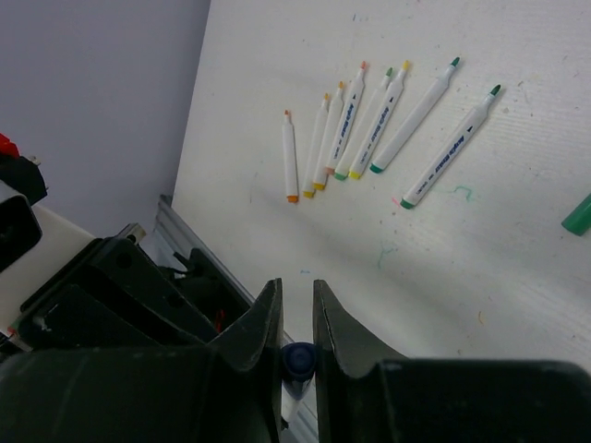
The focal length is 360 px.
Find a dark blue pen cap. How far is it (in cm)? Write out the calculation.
Position in the image: (298, 355)
Edge pixels: (298, 342), (301, 381)
Size in pixels = √((301 - 298)² + (381 - 342)²) = 39 px
Actual size ≈ 1.1 cm
Distance = focal length · actual size / size in pixels = 360 · 1.1 / 39 = 10.2 cm
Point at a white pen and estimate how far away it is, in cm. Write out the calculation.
Position in the image: (476, 115)
Edge pixels: (405, 207), (500, 86)
Size in pixels = √((500 - 405)² + (207 - 86)²) = 154 px
Actual size ≈ 11.1 cm
Distance = focal length · actual size / size in pixels = 360 · 11.1 / 154 = 25.9 cm
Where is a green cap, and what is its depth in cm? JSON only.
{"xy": [577, 221], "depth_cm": 21.3}
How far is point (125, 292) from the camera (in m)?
0.18
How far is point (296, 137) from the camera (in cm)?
42.8
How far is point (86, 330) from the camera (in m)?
0.16
